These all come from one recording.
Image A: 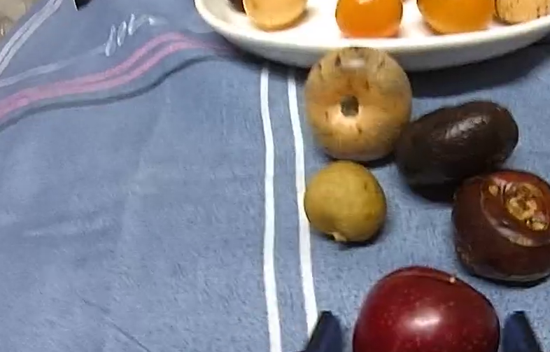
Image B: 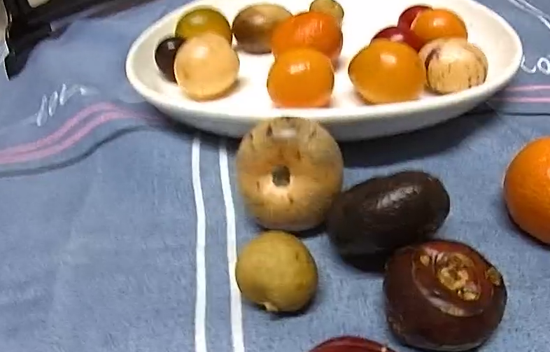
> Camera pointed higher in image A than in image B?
no
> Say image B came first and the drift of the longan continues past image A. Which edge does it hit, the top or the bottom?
the top
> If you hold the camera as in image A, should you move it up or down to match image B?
up
